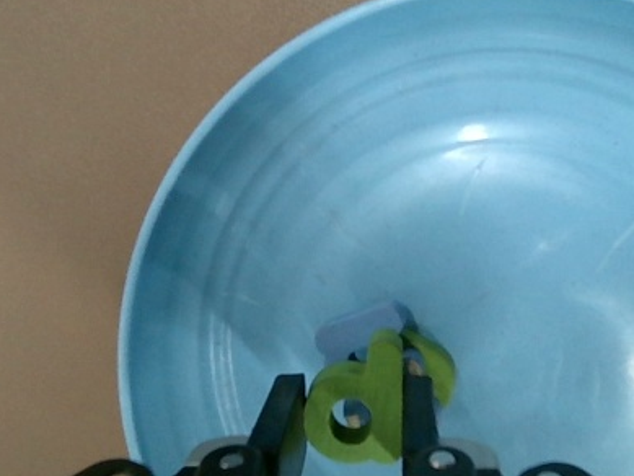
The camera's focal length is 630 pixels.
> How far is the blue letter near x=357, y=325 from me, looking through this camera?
Close to 17.4 cm.
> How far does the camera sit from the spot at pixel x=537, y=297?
17.0 cm from the camera.
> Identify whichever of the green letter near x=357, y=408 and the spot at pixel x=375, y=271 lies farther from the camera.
The spot at pixel x=375, y=271 is further away.
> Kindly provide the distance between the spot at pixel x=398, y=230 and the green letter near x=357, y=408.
5.0 cm
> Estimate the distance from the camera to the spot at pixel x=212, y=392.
Looks like 19.1 cm.
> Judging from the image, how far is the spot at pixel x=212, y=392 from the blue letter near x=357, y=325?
It comes to 4.9 cm.
